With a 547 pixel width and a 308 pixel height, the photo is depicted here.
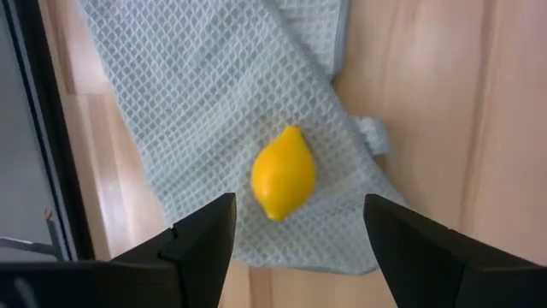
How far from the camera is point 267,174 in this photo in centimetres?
18.6

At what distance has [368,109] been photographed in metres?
0.21

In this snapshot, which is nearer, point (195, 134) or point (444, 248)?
point (444, 248)

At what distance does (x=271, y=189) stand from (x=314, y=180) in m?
0.03

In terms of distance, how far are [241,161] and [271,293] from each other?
152 mm

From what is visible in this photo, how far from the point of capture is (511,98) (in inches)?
7.39

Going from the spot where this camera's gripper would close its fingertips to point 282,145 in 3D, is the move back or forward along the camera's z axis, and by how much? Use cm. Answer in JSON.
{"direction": "forward", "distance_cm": 8.2}

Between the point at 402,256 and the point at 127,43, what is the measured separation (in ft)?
0.85

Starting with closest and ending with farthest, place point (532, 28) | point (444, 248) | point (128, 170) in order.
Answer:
point (444, 248)
point (532, 28)
point (128, 170)

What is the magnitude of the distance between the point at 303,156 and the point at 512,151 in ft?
0.49

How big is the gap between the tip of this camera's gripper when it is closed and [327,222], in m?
0.11

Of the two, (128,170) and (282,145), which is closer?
(282,145)

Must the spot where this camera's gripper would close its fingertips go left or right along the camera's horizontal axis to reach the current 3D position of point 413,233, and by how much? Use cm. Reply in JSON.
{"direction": "right", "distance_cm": 2.7}

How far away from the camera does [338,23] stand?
0.19 meters

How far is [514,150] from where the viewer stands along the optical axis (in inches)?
7.62

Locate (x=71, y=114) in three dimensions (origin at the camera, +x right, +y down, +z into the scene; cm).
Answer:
(-21.9, -4.6, 29.4)

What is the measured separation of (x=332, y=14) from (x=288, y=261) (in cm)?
18.6

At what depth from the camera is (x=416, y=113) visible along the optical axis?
0.676ft

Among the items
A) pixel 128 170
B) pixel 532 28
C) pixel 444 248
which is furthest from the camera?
pixel 128 170

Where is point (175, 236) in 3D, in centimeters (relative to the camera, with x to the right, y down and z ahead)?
(-2.5, 2.0, 6.9)

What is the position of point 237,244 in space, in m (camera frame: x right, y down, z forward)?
(-0.031, 0.070, 0.222)

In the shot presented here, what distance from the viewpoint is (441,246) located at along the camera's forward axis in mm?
64

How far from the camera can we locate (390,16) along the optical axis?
196mm

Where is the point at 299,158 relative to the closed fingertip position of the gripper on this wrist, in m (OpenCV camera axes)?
(0.006, -0.018, 0.078)

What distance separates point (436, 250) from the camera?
0.07m

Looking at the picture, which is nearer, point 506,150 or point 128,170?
point 506,150

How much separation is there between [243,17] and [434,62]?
0.460 ft
